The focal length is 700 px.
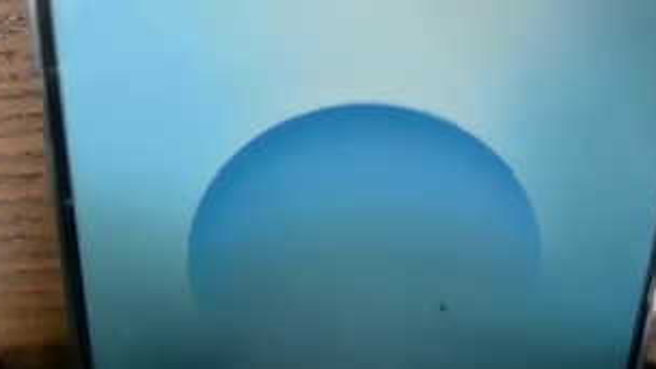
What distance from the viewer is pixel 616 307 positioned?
87 millimetres

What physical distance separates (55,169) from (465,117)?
0.047m

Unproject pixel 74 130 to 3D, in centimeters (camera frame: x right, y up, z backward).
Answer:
(-2.8, 0.6, -7.6)

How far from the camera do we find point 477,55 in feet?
0.243

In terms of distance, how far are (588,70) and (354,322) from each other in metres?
0.040

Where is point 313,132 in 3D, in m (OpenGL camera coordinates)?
(-0.002, 0.006, -0.076)

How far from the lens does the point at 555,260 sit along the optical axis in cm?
8.4

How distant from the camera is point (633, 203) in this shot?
8.2 centimetres

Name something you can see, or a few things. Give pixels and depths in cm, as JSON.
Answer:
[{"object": "phone", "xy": [363, 169], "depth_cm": 7.8}]

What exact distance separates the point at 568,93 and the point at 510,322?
0.029 meters

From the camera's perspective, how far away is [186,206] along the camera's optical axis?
79 millimetres

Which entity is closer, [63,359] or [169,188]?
[169,188]

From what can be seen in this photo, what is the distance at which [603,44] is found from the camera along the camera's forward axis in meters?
0.075

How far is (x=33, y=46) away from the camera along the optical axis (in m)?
0.081

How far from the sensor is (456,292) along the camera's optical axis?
3.33 inches

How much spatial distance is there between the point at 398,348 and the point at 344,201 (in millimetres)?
21
